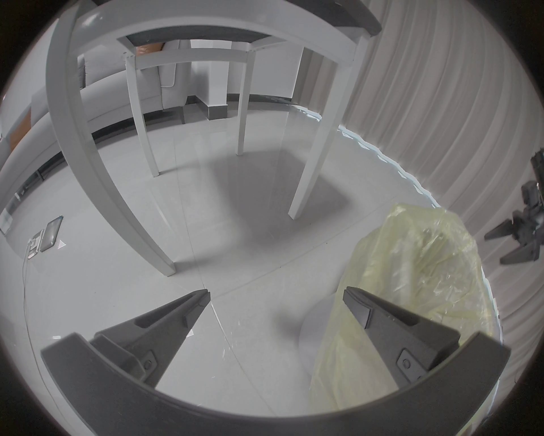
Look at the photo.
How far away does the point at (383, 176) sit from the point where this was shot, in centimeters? ~77 centimeters.
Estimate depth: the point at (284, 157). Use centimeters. ~63 centimeters.
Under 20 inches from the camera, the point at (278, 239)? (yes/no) Yes.
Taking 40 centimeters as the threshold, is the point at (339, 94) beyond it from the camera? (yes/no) No.
